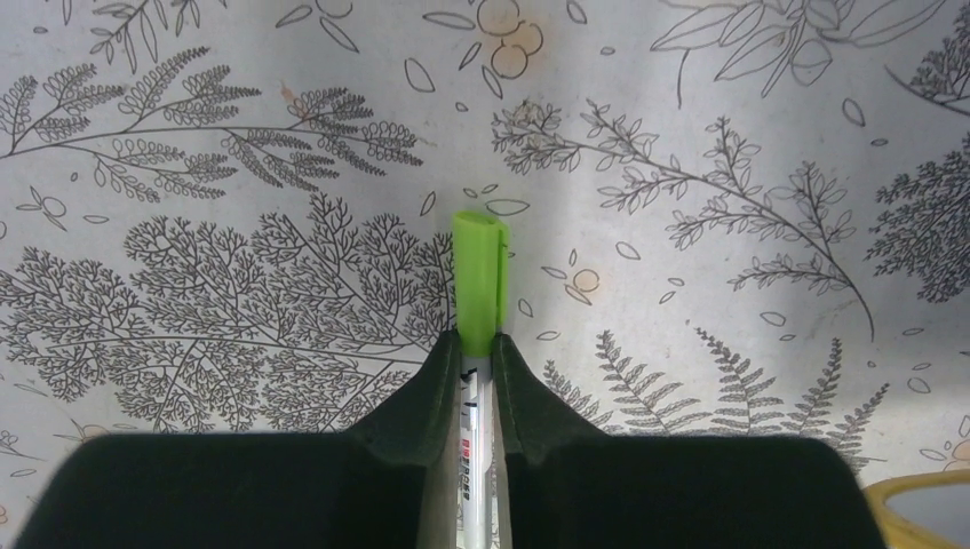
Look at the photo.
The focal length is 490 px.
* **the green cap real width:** 0.015 metres.
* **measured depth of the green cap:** 0.126 metres.
